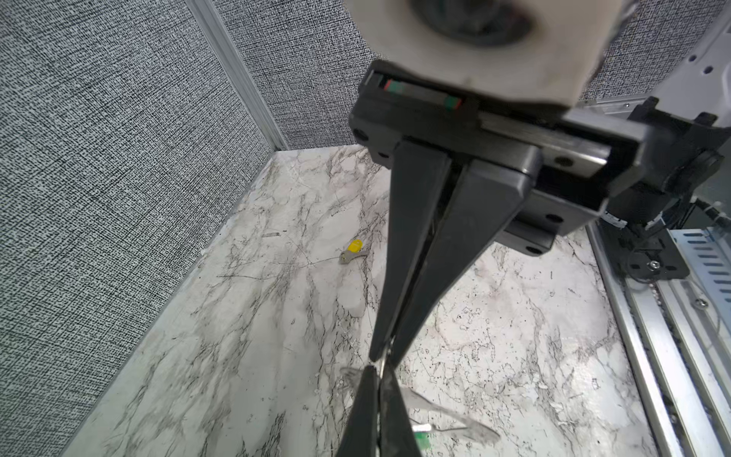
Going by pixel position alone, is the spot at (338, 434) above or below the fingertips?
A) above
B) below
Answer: B
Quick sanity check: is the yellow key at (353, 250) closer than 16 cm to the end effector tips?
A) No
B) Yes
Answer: A
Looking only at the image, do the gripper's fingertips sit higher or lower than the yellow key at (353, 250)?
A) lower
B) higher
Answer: A
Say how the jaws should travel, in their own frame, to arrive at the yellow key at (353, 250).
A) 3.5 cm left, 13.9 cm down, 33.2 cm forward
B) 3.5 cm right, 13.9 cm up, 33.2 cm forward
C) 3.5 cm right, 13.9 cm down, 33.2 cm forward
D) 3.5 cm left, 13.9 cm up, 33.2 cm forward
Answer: A
